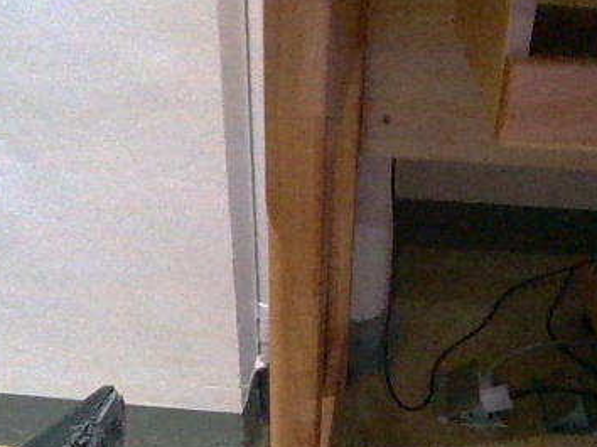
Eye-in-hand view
The fingertips would draw even with the desk leg @ (299, 366) after a forward move of 12 inches.
